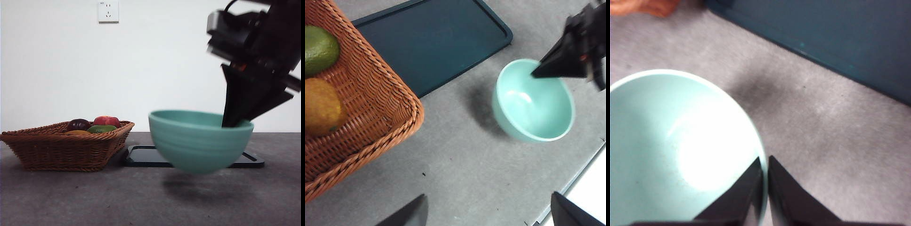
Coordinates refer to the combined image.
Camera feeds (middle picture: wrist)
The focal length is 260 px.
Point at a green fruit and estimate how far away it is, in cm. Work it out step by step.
Location: (317, 48)
Opposite edges: (321, 28), (321, 72)
Size in pixels = 72 - 28 = 44 px
True size: about 5.5 cm
Depth = focal length * true size / size in pixels = 260 * 5.5 / 44 = 32.5 cm
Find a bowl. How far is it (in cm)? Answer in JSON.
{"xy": [533, 100], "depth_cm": 43.0}
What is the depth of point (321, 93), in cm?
30.1
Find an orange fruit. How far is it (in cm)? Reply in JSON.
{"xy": [320, 105], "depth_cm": 29.5}
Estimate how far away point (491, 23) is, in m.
0.504
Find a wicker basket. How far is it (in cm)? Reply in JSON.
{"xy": [372, 132], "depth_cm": 34.9}
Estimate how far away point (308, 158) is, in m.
0.313
